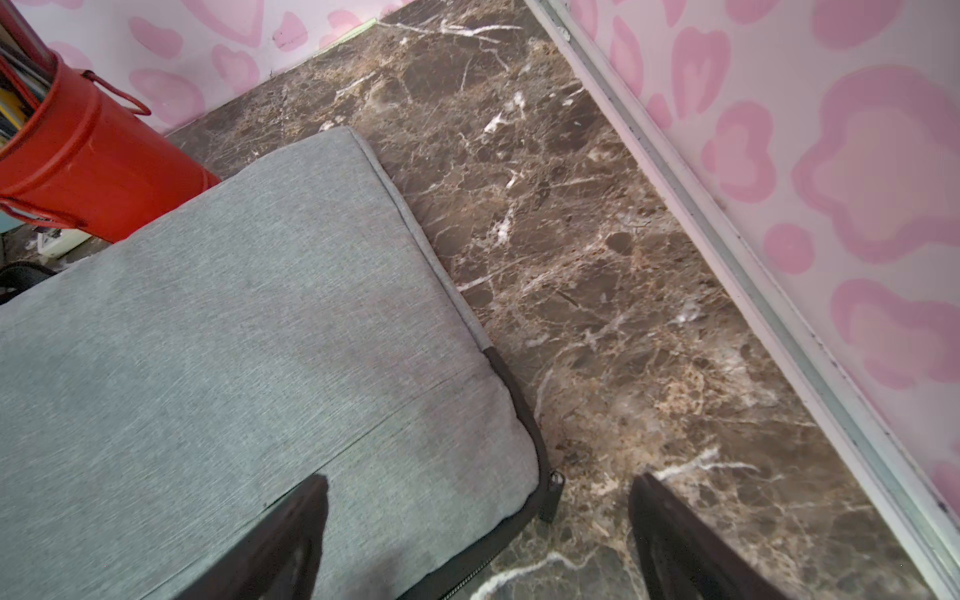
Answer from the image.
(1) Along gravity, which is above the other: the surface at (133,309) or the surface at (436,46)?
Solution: surface at (133,309)
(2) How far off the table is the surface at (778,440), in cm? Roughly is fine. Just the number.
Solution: 0
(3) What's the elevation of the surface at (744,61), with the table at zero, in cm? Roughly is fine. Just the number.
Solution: 4
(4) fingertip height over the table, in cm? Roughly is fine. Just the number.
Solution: 11
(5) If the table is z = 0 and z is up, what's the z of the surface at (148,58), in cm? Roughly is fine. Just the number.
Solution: 4
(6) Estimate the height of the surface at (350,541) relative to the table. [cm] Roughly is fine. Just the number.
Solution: 4
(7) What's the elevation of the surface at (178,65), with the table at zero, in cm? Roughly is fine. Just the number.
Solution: 3
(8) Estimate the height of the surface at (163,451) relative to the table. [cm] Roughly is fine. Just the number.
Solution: 4
